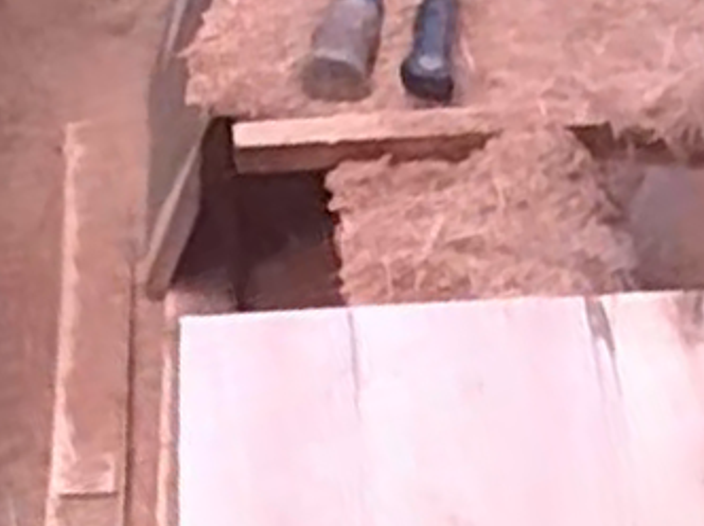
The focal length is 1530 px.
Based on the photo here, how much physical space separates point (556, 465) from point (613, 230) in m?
0.304

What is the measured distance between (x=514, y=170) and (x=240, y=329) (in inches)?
11.17

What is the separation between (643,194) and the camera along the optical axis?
3.048 ft

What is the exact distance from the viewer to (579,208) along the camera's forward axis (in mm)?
917

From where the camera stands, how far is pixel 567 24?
3.277 ft

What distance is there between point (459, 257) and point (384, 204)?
0.078 metres

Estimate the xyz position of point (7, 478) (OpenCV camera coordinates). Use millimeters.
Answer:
(-367, 229, 1610)

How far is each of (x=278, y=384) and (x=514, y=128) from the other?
1.050 ft

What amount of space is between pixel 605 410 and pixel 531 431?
0.036 meters

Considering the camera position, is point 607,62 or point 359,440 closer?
point 359,440

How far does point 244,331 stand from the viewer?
27.06 inches

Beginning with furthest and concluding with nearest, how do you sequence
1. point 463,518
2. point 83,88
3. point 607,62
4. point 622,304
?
point 83,88 → point 607,62 → point 622,304 → point 463,518

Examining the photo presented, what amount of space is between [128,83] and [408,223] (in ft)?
3.609

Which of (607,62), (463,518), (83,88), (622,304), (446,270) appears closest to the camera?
(463,518)

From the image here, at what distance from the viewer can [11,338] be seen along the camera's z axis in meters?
1.803

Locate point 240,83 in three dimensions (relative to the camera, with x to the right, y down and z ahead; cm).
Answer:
(-7.1, -11.3, 97.7)

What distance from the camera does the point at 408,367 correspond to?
0.673 m

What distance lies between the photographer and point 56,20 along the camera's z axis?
199.0 centimetres

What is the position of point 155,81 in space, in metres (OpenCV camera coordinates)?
(-0.243, -0.224, 1.904)

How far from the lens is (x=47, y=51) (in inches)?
78.15

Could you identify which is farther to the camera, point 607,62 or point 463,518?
point 607,62

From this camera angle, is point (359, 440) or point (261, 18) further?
point (261, 18)

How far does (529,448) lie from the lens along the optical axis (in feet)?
2.134
